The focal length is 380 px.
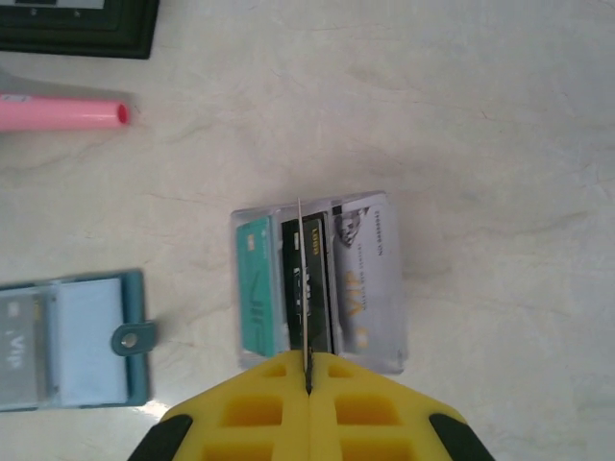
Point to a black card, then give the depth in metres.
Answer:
(290, 288), 0.232 metres

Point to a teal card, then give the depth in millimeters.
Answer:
[258, 288], 249 millimeters

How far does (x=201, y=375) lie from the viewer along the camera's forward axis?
0.29m

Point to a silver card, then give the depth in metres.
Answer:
(365, 279), 0.217 metres

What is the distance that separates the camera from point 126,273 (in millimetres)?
302

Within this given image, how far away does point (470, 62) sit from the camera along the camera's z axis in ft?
0.90

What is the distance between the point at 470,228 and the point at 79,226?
0.31m

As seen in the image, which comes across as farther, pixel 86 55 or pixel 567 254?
pixel 86 55

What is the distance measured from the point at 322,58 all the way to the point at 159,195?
0.558 feet

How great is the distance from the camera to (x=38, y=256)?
0.32 meters

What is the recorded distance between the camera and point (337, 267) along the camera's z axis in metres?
0.24

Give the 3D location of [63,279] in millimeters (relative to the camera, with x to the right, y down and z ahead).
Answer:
(-202, 40, 316)

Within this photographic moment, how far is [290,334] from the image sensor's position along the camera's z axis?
22.9 cm

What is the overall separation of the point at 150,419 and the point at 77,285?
121mm

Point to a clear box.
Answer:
(237, 327)

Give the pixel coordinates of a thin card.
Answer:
(303,251)

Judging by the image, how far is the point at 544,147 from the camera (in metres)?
0.26

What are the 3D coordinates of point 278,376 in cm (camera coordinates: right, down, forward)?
(-0.5, 3.0, 7.8)

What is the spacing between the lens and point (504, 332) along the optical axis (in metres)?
0.25

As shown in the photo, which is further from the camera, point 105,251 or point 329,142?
point 105,251

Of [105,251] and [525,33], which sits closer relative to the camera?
[525,33]

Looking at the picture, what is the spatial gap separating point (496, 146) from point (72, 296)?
344mm
